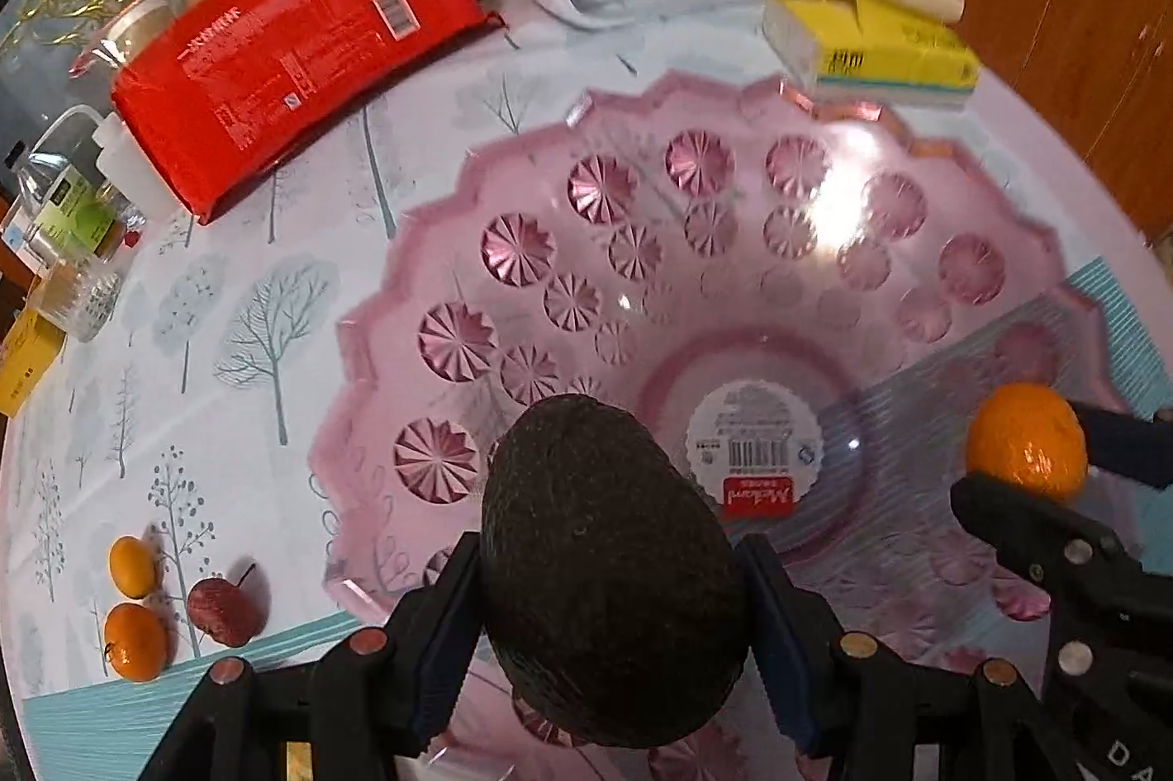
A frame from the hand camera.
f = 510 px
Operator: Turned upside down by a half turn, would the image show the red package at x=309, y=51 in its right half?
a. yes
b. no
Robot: a
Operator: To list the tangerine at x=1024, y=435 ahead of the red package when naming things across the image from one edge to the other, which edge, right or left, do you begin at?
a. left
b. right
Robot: b
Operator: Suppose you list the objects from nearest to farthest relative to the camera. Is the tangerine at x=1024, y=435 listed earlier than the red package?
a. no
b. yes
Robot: b
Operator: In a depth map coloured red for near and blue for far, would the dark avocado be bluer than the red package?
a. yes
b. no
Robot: b
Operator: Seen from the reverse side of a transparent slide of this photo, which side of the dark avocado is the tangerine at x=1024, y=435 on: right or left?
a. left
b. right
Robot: a
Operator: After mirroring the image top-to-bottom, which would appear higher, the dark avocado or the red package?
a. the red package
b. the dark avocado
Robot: b
